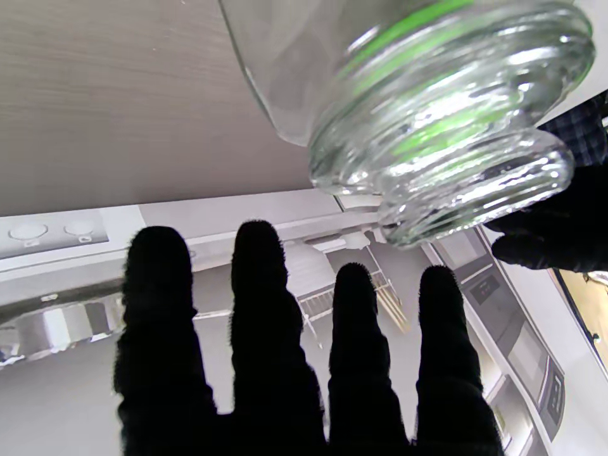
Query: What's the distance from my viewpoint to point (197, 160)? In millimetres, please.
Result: about 397 millimetres
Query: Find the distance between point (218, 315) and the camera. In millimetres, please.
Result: about 425 millimetres
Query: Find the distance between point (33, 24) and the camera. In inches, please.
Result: about 7.7 inches
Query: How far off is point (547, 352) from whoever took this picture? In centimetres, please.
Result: about 82.6 centimetres
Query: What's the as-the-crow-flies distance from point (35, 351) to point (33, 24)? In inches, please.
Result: about 10.9 inches
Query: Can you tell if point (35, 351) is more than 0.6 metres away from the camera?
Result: no
